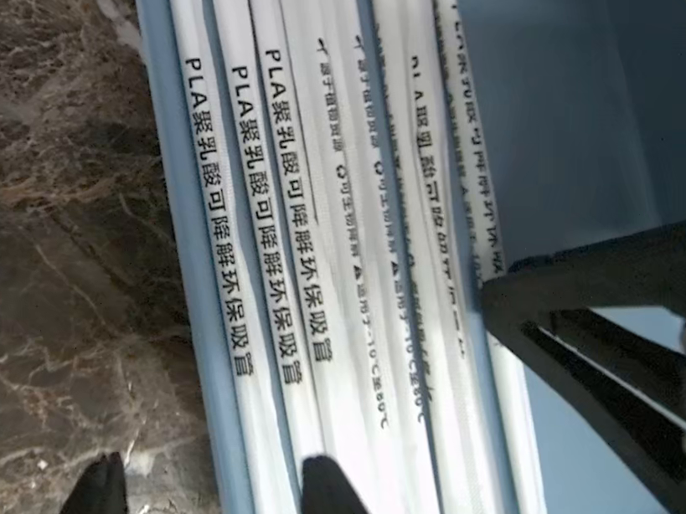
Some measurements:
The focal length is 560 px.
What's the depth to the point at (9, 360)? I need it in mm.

149 mm.

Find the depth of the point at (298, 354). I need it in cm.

17.5 cm.

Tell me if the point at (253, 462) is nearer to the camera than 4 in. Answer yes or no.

No.

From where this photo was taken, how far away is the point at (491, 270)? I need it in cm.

20.3 cm.

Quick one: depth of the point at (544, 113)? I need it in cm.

21.7 cm.

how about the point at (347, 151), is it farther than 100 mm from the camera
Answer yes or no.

Yes.

